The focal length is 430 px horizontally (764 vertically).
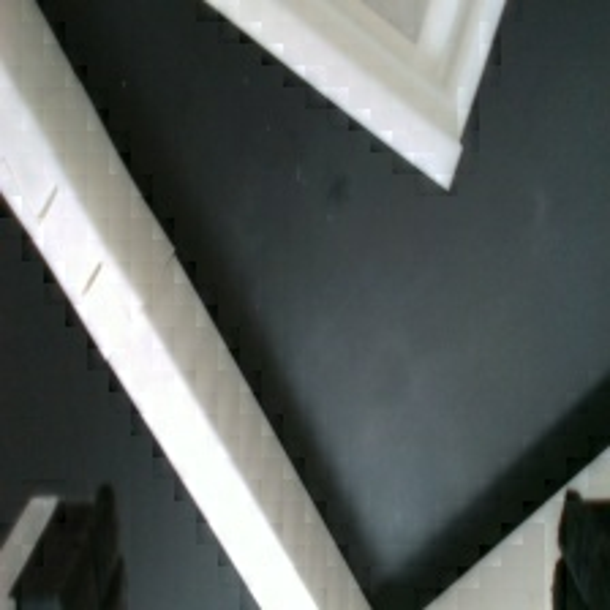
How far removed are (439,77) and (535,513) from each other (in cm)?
14.3

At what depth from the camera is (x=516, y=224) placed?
164mm

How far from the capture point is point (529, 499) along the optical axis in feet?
0.632

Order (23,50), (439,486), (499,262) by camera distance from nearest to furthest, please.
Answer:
(23,50) < (499,262) < (439,486)

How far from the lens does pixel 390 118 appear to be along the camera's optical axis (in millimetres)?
99

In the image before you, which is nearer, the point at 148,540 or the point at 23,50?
the point at 23,50

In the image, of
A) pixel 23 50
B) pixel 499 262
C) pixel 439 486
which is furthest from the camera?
pixel 439 486

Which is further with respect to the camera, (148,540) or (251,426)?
(148,540)

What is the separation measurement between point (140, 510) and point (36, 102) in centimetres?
12.1

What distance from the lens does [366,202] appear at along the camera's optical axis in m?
0.168

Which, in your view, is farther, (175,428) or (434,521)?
(434,521)

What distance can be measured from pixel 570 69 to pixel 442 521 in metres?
0.118

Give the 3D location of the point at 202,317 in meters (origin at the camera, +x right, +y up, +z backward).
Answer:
(-0.044, -0.004, -0.179)

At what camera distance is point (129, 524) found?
0.219 m

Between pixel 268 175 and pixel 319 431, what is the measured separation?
0.229ft

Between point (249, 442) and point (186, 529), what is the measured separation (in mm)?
62

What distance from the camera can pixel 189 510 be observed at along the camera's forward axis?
21.3 centimetres

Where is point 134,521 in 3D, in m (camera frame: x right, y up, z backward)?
(-0.088, -0.063, -0.218)

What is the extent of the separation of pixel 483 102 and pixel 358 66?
0.078m

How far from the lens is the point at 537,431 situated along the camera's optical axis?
18.5 cm

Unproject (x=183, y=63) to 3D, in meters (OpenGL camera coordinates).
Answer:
(-0.047, 0.050, -0.162)

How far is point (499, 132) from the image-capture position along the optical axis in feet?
0.515

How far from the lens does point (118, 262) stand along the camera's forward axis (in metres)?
0.151
